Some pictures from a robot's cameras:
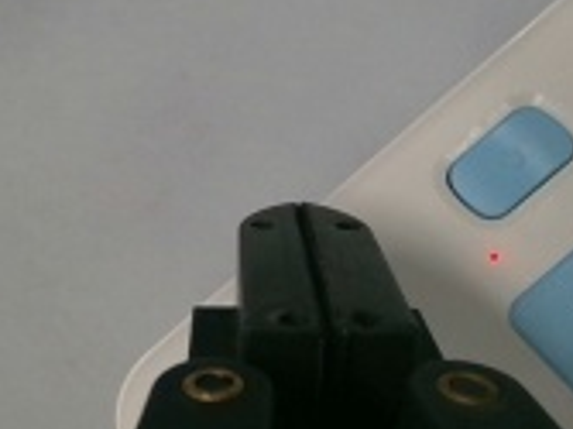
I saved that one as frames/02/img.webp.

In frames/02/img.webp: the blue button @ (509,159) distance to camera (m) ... 0.115
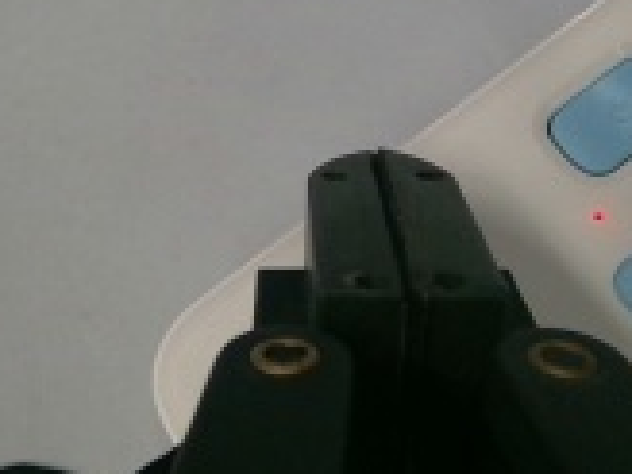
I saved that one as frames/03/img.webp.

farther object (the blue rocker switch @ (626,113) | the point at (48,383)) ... point at (48,383)
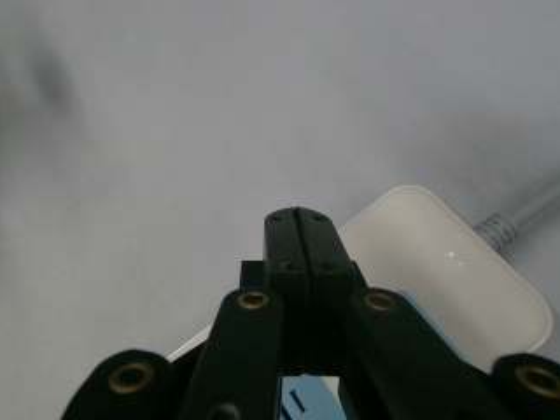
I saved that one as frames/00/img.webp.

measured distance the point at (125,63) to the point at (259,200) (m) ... 0.147
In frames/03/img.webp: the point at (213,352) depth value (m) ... 0.097
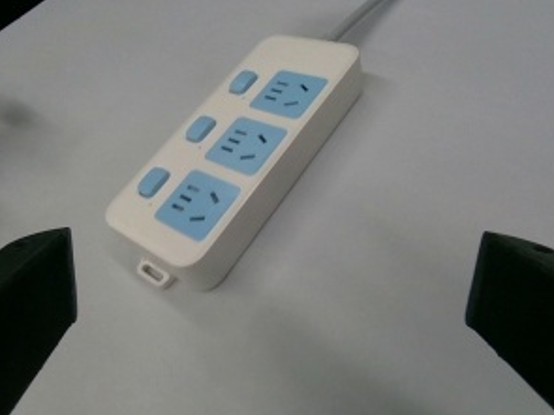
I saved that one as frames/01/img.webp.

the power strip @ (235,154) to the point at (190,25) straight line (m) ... 0.215
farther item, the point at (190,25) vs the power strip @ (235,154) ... point at (190,25)
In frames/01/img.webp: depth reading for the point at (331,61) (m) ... 0.242
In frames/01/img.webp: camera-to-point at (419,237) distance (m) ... 0.197
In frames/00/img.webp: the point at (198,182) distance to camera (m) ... 0.206
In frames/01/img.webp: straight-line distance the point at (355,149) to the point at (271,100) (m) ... 0.055
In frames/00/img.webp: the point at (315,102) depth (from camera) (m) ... 0.210
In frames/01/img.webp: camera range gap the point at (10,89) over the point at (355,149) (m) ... 0.150
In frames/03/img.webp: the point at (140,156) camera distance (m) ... 0.163
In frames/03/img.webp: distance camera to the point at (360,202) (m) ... 0.089
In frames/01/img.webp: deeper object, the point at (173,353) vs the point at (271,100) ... point at (271,100)
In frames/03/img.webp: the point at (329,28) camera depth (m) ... 0.161
